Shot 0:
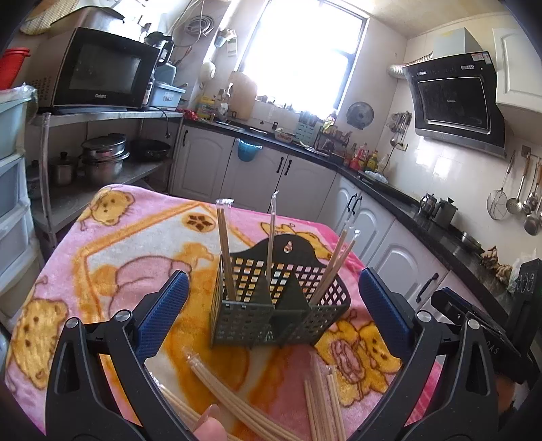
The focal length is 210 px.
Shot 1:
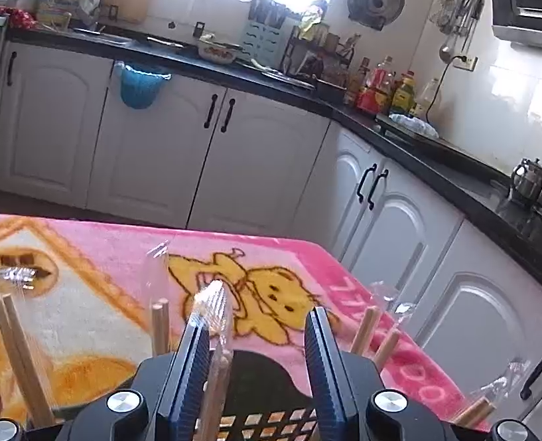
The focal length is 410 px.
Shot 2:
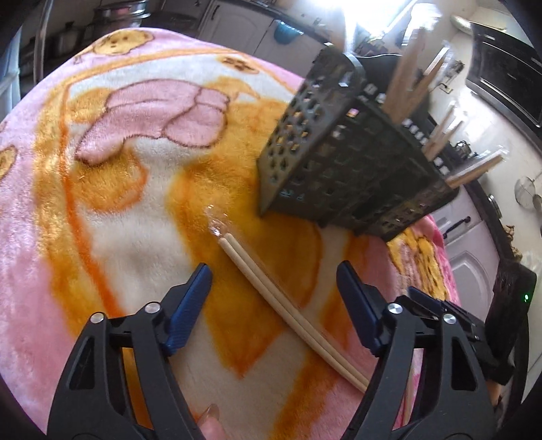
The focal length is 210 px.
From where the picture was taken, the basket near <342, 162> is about 123 millimetres away.
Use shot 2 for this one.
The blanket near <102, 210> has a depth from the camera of 99 millimetres.
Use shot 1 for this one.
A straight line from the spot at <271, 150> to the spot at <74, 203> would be 798 millimetres long.
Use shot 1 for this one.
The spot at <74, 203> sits 1476 millimetres from the camera.
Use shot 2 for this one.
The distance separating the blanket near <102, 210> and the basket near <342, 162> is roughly 155 millimetres.
